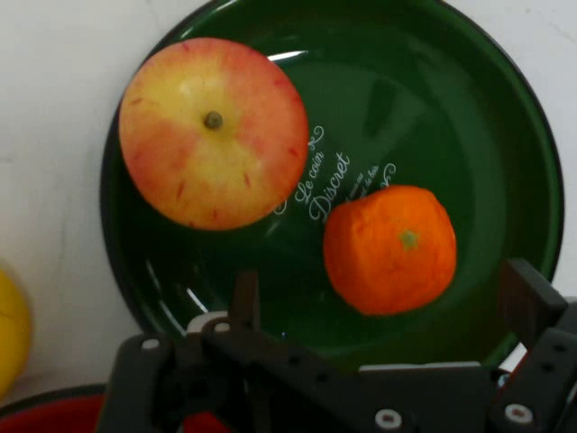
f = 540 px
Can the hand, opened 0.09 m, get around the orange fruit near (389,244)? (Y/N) Y
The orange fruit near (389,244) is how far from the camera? 235 mm
